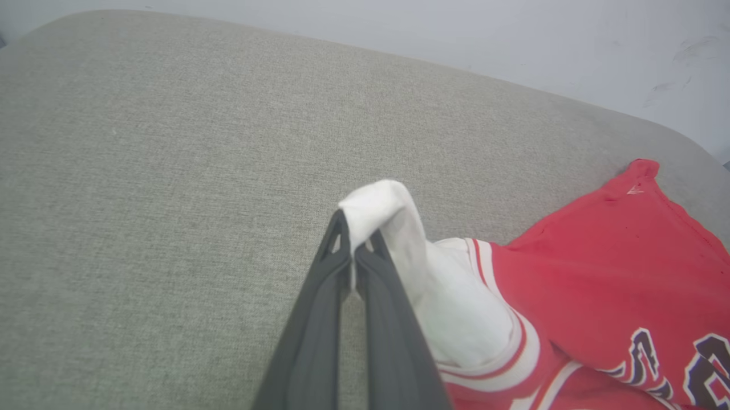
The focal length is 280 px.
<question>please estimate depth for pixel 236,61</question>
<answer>around 297 mm</answer>
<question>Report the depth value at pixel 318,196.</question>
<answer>around 203 mm</answer>
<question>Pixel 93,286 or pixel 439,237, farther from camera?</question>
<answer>pixel 439,237</answer>
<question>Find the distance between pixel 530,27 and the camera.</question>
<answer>around 530 mm</answer>
